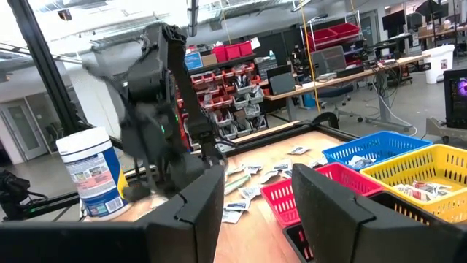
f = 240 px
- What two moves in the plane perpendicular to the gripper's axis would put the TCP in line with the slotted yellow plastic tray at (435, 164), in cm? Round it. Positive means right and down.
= (32, 13)
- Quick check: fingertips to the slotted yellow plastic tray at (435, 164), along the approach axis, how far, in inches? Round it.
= 10
